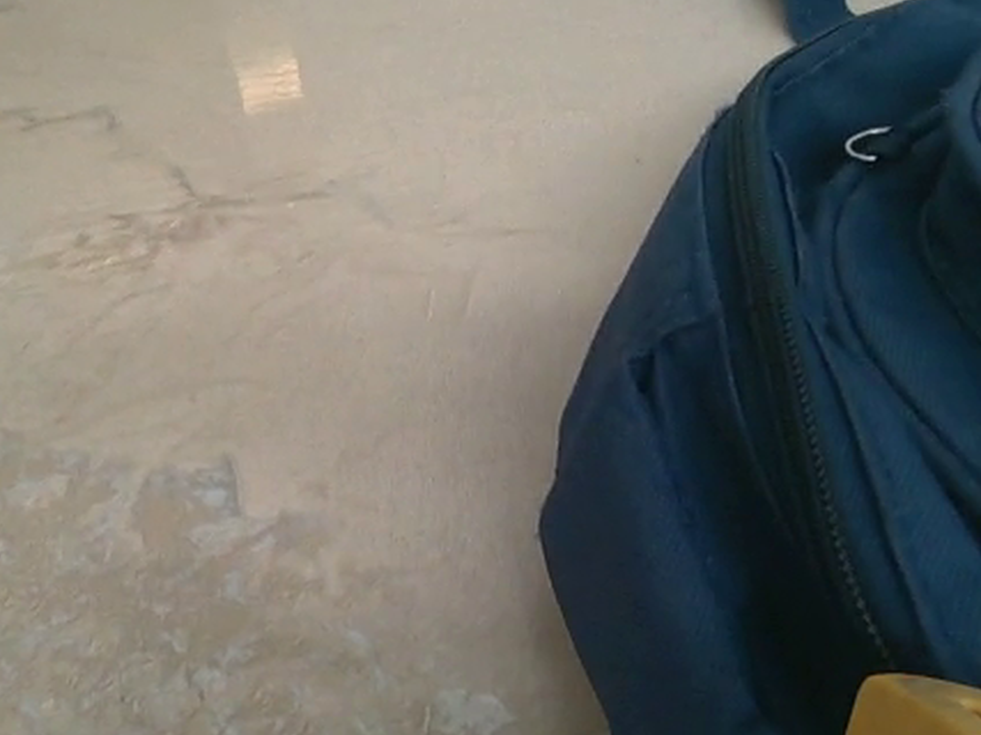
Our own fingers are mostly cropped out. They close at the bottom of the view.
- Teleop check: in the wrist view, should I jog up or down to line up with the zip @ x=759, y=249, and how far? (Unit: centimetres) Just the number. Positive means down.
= -2.8
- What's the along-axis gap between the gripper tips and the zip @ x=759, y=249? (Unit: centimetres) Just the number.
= 7.8
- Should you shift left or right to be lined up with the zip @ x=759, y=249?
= right
